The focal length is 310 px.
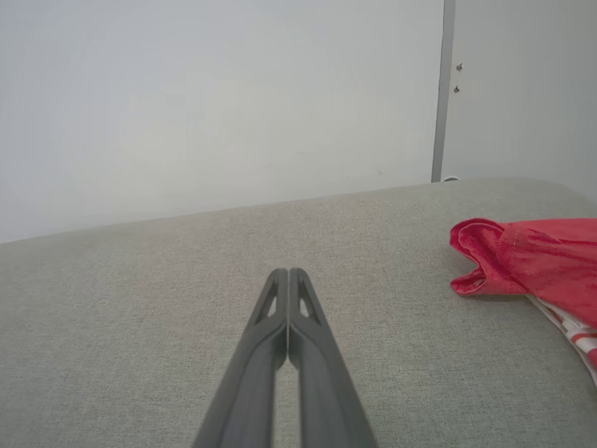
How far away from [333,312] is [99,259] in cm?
33.1

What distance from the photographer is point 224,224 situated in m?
0.430

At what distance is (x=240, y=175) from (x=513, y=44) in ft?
1.840

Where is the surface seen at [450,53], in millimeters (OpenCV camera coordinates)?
(271, -305, 553)

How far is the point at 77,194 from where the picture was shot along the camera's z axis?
683 mm

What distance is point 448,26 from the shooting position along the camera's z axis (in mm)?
532

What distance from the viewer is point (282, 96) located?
57.6 centimetres

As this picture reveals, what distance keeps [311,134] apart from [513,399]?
51.9cm

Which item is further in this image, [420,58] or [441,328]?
[420,58]

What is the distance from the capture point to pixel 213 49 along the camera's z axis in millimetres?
536

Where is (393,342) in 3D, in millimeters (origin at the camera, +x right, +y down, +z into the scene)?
(71, 89, 233)

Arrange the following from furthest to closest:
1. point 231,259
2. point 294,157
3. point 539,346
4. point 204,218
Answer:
point 294,157, point 204,218, point 231,259, point 539,346

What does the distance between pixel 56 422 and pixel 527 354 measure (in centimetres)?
34.9

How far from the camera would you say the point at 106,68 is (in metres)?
0.550

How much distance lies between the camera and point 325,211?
41.8cm

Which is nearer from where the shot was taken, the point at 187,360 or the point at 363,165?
the point at 187,360

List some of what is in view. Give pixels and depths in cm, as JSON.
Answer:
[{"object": "red shirt", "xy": [583, 267], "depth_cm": 21.7}]

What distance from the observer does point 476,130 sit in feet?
2.035
